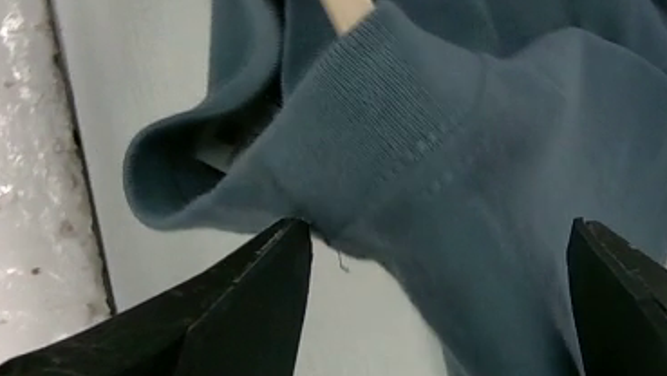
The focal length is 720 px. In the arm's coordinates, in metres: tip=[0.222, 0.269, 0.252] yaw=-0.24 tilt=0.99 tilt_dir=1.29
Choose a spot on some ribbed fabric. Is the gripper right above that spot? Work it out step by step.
Ribbed fabric: at (429, 129)
Spot straight below the gripper: (437, 234)
Error right in the image ≈ -0.002 m
Error up in the image ≈ 0.018 m
Image right, in the arm's axes = (cos(yaw), sin(yaw)) = (cos(-0.24), sin(-0.24)) = (0.971, -0.238)
Image up, in the arm's axes = (-sin(yaw), cos(yaw)) = (0.238, 0.971)
Move = error right × image right + error up × image up = -0.002 × (0.971, -0.238) + 0.018 × (0.238, 0.971) = (0.002, 0.018) m
Target = tip + move = (0.222, 0.269) + (0.002, 0.018) = (0.224, 0.287) m
Distance to move = √(0.002² + 0.018²) = 0.018 m
Lined up (within 0.02 m)? 0.018 < 0.02, so yes
